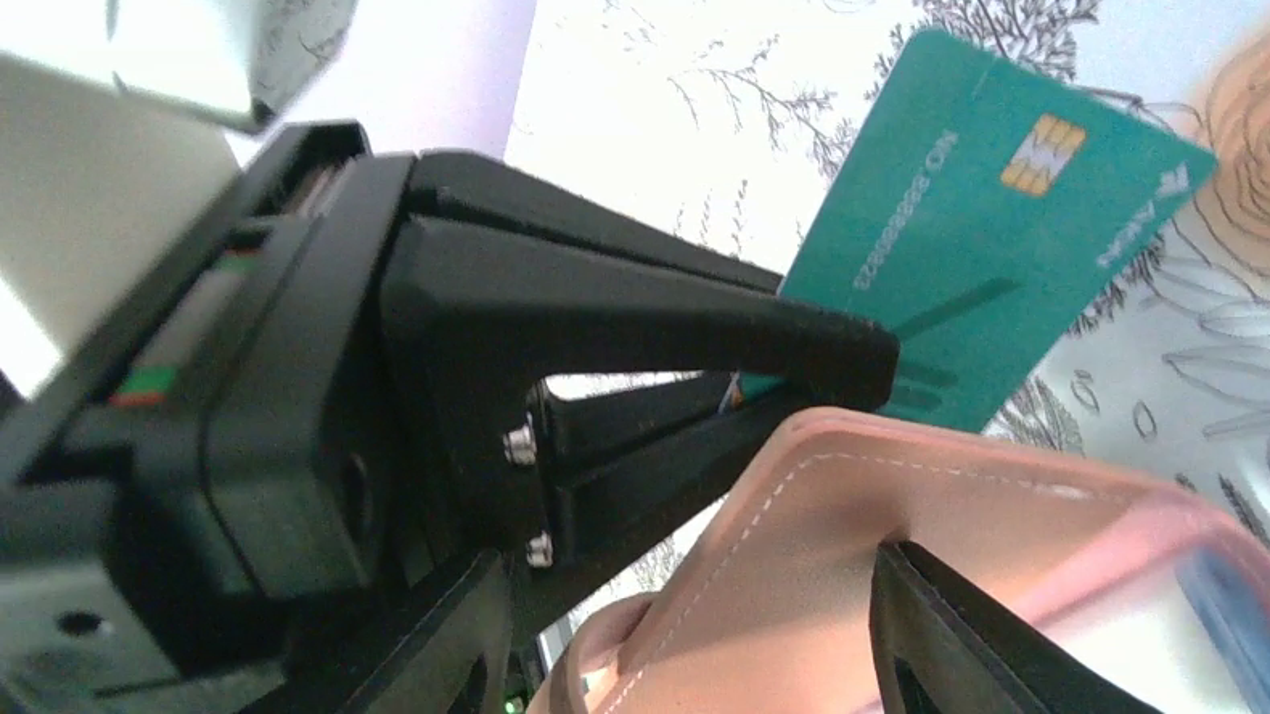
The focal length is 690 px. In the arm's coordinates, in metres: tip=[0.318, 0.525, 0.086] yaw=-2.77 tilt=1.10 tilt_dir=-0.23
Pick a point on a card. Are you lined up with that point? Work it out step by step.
Card: at (1005, 190)
Going straight down, the gripper lands at: (698, 579)
Gap right in the image ≈ 0.021 m
Gap up in the image ≈ 0.056 m
Image right, in the arm's axes = (cos(yaw), sin(yaw)) = (cos(-2.77), sin(-2.77)) = (-0.932, -0.363)
Image up, in the arm's axes = (-sin(yaw), cos(yaw)) = (0.363, -0.932)
Move = gap right × image right + gap up × image up = 0.021 × (-0.932, -0.363) + 0.056 × (0.363, -0.932) = (0.001, -0.060) m
Target = tip + move = (0.318, 0.525) + (0.001, -0.060) = (0.319, 0.465) m
Length of the move = √(0.001² + (-0.060)²) = 0.060 m
Lined up (within 0.02 m)? 0.060 ≥ 0.02, so no
